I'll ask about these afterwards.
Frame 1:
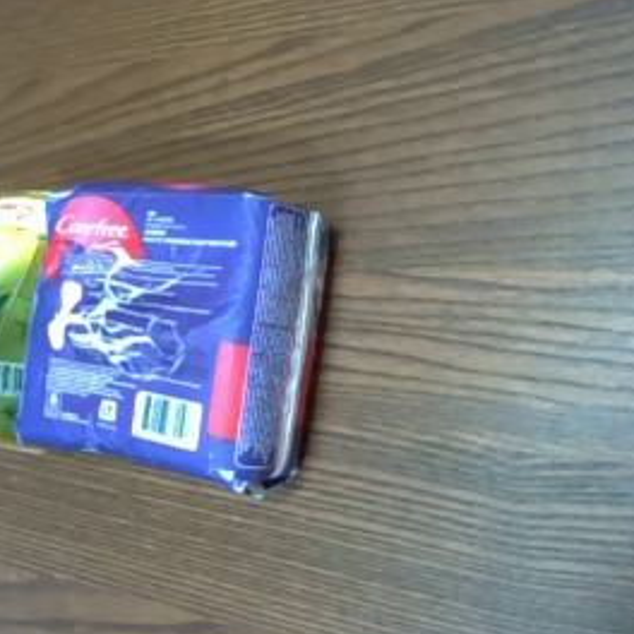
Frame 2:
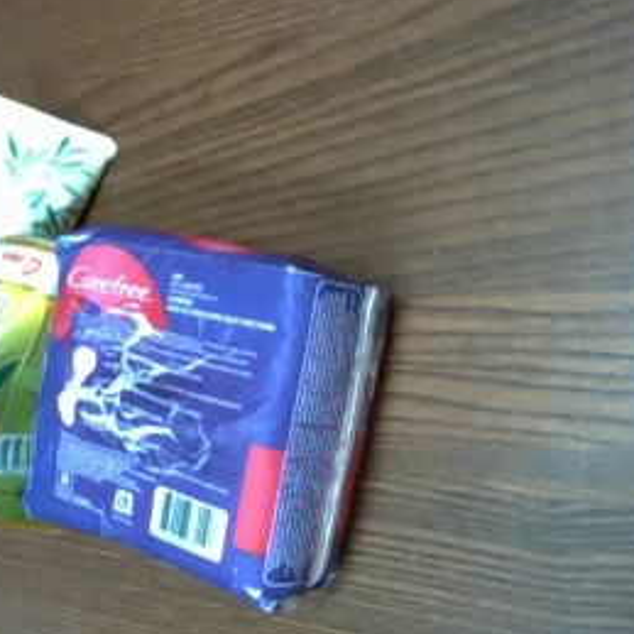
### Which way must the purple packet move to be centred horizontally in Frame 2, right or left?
right

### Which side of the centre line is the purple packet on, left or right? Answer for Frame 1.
left

